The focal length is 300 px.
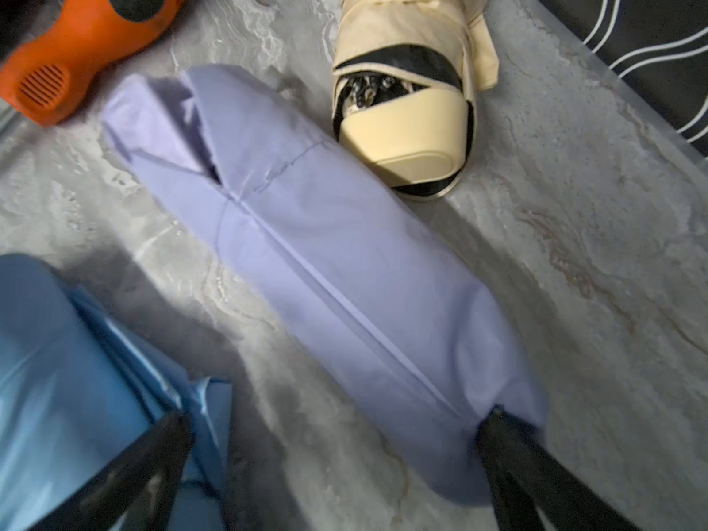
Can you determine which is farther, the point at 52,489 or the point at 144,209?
the point at 144,209

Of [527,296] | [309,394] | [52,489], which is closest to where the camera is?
[52,489]

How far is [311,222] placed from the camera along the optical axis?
0.10 meters

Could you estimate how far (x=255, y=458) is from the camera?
124 millimetres

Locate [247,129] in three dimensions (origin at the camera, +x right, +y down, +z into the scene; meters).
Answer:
(-0.038, -0.045, 0.103)

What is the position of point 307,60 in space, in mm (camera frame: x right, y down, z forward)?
(-26, -106, 161)

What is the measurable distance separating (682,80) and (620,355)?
17.2 cm

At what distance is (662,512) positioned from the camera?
145 mm

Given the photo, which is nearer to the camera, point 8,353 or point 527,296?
point 8,353

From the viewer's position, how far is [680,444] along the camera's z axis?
15.2 cm

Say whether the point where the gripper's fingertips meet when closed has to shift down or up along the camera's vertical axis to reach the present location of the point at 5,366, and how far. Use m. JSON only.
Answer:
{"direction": "up", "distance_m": 0.021}

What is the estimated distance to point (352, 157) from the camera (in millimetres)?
109

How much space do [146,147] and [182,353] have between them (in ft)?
0.26

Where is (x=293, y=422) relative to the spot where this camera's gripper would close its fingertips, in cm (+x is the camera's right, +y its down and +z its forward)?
(-2.1, 1.4, 3.2)

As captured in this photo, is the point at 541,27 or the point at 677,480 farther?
the point at 541,27

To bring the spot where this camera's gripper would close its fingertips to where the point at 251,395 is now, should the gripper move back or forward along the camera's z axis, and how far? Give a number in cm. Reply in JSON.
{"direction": "forward", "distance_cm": 3.2}

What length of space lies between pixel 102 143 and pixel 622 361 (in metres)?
0.28

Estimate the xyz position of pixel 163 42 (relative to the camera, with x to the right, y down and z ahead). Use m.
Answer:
(-0.103, -0.112, 0.151)

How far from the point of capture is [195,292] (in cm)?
13.1

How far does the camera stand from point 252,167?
0.10m

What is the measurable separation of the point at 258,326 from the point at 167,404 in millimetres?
43

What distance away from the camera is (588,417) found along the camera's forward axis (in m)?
0.15

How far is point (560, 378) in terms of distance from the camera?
0.15 metres

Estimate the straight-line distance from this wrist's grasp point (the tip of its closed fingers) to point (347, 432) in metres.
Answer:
0.04

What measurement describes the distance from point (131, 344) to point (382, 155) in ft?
0.38

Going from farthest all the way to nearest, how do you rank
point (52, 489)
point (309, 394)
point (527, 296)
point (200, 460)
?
1. point (527, 296)
2. point (309, 394)
3. point (200, 460)
4. point (52, 489)
